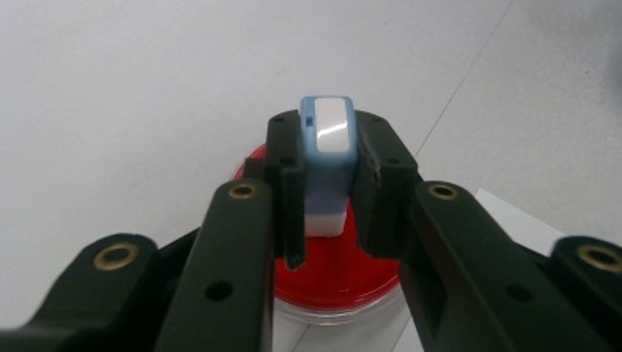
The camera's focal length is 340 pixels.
Input: depth check: the blue-and-white stamp at pixel x=326, y=154 beyond the point at x=611, y=84? Answer yes or no.
Output: no
Input: what depth is the red ink dish at pixel x=337, y=283 at
Use a full sentence.
Output: From where the picture was taken, the red ink dish at pixel x=337, y=283 is about 11.7 cm away.
Input: Find which of the point at x=45, y=184 and the point at x=516, y=72 lies farther from the camera. Use a full sentence.
Output: Comparing the point at x=516, y=72 and the point at x=45, y=184, the more distant object is the point at x=516, y=72.
Input: How far off is the point at x=5, y=244 from whoever took this picture? Use a full sentence.
Output: The camera sees the point at x=5, y=244 at a depth of 13.1 cm.
Input: From the camera's point of view, is the point at x=2, y=276 more than 20 cm away? Answer yes or no.
Output: no
